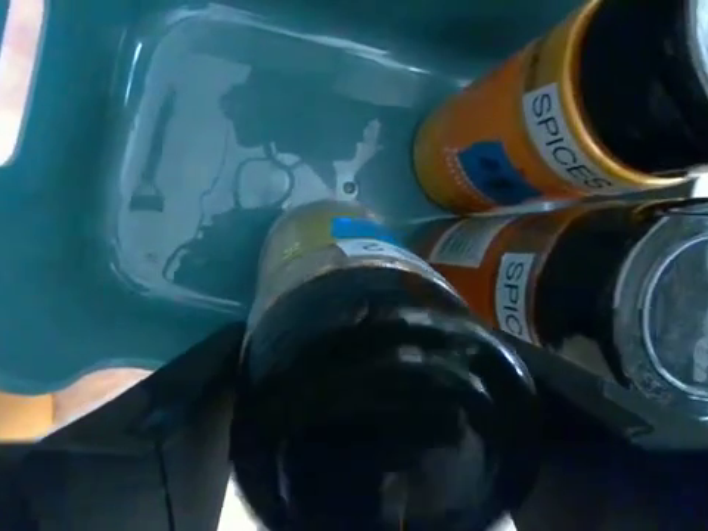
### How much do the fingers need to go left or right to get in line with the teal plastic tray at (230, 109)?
To line the gripper up with the teal plastic tray, it needs to move 3.8 cm left.

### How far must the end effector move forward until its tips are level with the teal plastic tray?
The gripper's remaining advance to be level with the teal plastic tray is 9.2 cm.

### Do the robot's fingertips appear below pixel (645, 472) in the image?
No.

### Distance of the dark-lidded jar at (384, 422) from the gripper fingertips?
The dark-lidded jar at (384, 422) sits 4.6 cm from the gripper's fingertips.

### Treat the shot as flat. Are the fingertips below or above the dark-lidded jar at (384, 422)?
The fingertips appear above the dark-lidded jar at (384, 422) in the shot.

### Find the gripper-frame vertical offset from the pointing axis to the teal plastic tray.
To bring the jaws onto the teal plastic tray vertically in the wrist view, the gripper should travel 4.8 cm up.

